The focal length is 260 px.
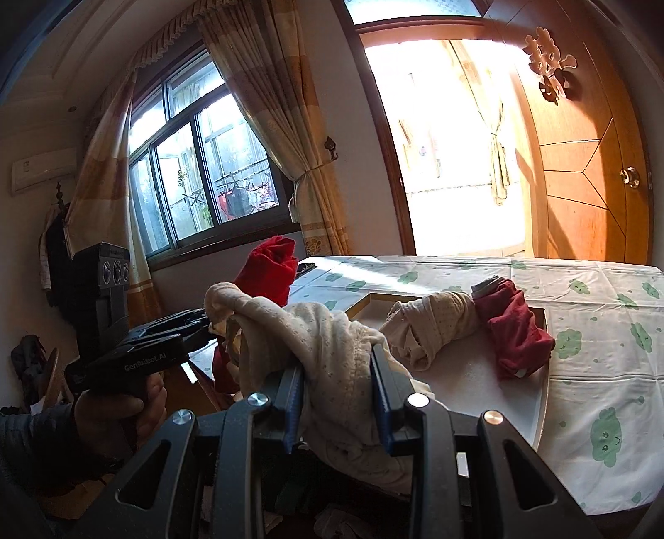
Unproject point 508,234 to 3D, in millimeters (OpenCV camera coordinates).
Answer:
(2032, -609, 2438)

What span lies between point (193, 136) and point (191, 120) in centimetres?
13.8

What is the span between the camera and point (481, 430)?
6.0cm

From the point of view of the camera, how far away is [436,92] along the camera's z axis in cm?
207.3

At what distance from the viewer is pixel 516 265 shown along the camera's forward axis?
1.520 feet

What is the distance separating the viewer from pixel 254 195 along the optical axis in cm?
145.9

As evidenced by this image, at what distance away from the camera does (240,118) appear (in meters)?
1.257

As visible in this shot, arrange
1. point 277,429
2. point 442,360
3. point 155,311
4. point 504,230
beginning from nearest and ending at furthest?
point 277,429
point 442,360
point 155,311
point 504,230

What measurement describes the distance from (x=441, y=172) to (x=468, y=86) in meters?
1.174

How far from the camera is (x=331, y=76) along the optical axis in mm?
983

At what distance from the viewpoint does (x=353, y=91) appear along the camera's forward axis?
1005mm

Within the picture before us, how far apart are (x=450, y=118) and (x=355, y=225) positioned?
2148 mm

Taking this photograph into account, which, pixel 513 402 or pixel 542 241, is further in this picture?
pixel 542 241

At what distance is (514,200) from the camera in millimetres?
2270

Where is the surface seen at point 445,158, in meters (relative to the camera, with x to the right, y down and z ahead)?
(1.222, -1.417, 2.387)

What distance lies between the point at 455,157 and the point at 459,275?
2.555 m
